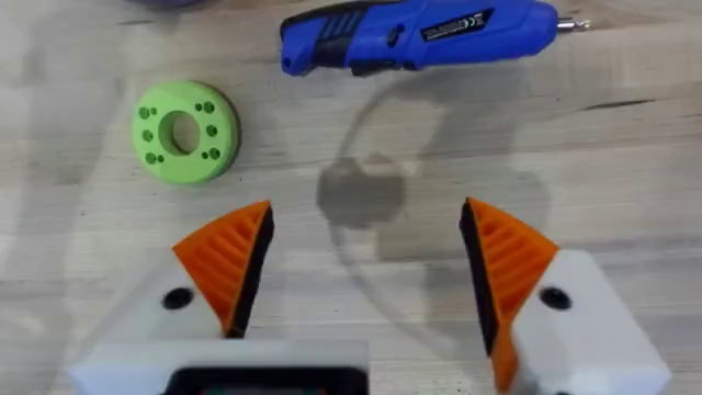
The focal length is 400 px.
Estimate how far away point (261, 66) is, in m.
0.344
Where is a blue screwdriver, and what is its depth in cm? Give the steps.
Pixel: (417, 34)
Endpoints: (281, 46), (558, 17)
Span in the image = √((558 - 281)² + (46 - 17)²) = 279 px
Real span ≈ 20.0 cm
Depth = focal length × real span / span in the image = 400 × 20.0 / 279 = 28.7 cm
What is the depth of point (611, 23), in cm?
31.1
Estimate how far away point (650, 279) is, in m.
0.336
